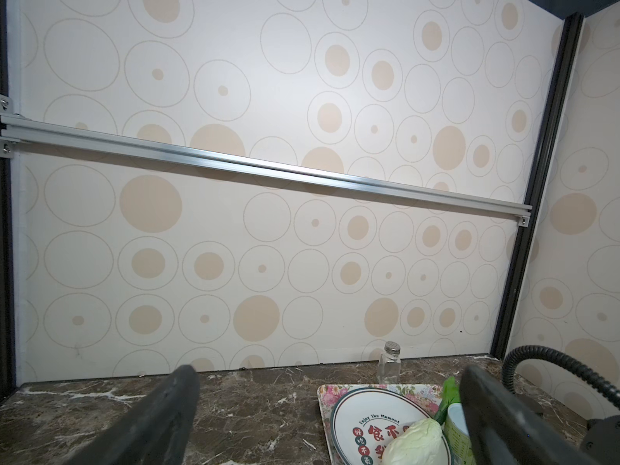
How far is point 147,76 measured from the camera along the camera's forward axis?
494 millimetres

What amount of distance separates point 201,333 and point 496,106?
0.921 meters

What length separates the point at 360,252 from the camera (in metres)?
0.658

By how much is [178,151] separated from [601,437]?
0.639 meters

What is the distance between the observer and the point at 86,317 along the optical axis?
1.736ft

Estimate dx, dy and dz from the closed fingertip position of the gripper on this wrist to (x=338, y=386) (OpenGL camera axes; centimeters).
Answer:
(5.5, -25.0, -44.3)

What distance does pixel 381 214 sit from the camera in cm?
65.3

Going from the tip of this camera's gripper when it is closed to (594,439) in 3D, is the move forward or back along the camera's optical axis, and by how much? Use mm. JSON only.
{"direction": "forward", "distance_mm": 103}

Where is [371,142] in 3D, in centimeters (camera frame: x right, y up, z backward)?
(14.7, 20.2, -61.1)

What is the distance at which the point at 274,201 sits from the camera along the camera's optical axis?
1.919 ft

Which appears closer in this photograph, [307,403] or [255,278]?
[307,403]

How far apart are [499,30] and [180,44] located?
76.6 cm

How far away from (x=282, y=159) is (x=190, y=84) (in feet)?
0.694

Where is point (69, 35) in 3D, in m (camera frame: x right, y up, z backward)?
(-0.400, 0.309, -0.461)

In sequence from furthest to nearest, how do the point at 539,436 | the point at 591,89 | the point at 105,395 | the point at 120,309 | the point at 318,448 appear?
the point at 591,89 > the point at 120,309 > the point at 105,395 > the point at 318,448 > the point at 539,436

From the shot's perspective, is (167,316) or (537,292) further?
(537,292)

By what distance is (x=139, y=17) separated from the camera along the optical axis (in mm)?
478

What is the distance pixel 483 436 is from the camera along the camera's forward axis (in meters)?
0.079

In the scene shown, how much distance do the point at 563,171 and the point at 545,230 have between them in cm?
15.9

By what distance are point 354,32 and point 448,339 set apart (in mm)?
807

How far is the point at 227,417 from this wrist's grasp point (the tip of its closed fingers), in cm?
46.5

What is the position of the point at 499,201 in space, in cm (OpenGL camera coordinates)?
(53.5, 8.1, -69.8)

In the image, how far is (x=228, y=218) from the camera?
0.568 m

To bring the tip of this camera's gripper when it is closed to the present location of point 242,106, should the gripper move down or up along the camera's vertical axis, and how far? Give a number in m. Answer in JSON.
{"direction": "up", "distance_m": 0.289}

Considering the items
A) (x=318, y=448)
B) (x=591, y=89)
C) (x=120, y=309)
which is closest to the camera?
(x=318, y=448)

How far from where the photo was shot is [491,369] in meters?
0.693

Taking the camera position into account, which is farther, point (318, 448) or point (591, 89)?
point (591, 89)
